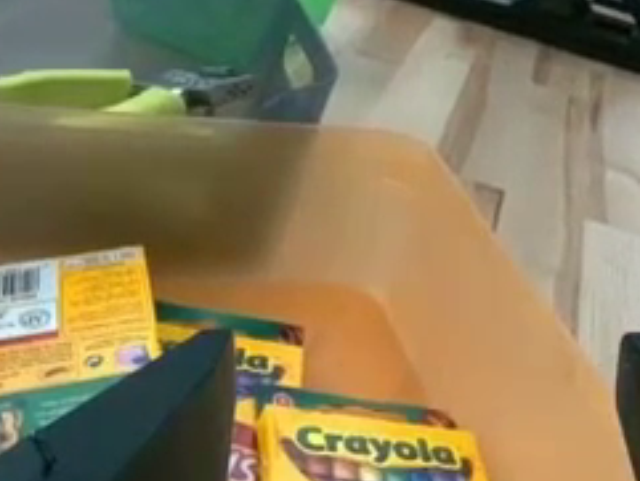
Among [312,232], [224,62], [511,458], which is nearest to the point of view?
[511,458]

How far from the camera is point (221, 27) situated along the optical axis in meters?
0.429

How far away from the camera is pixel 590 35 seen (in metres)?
0.776

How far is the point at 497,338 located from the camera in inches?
11.33

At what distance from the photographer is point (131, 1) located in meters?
0.408

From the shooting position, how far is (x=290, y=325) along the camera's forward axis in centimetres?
31.9

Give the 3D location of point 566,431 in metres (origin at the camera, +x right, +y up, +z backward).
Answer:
(0.073, -0.056, -0.252)

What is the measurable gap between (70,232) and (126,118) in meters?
0.052

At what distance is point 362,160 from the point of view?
34.3 cm

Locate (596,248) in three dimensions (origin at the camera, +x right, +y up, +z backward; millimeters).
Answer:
(161, -5, -497)

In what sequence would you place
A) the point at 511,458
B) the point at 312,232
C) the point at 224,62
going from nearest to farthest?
1. the point at 511,458
2. the point at 312,232
3. the point at 224,62

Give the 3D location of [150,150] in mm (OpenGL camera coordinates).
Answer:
(-63, 34, -323)

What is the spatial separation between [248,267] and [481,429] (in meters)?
0.125

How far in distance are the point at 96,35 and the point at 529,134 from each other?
0.318m

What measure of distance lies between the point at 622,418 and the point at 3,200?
0.262m

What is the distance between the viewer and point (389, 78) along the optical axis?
63.0 cm

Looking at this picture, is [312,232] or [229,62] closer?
[312,232]

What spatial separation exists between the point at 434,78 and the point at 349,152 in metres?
0.328

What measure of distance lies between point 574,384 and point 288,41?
23.3 cm

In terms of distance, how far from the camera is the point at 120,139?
1.037 ft

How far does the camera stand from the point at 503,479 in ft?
0.907
